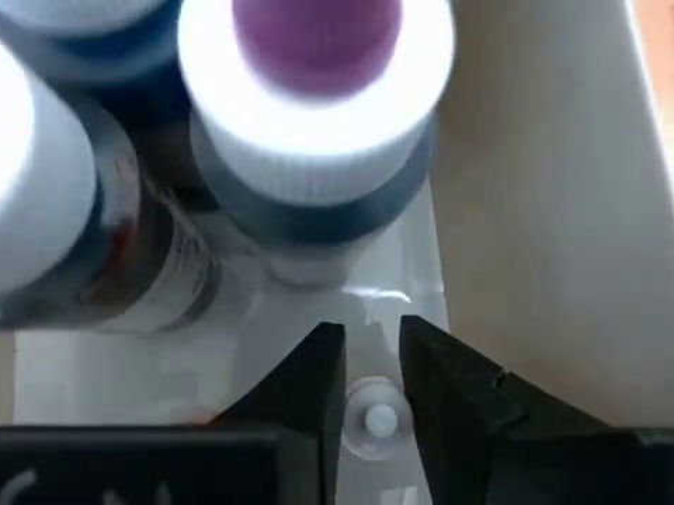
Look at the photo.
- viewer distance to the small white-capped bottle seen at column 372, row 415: 95 millimetres
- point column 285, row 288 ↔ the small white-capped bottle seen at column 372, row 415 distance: 50 millimetres
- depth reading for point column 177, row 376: 126 millimetres
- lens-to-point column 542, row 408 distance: 63 millimetres
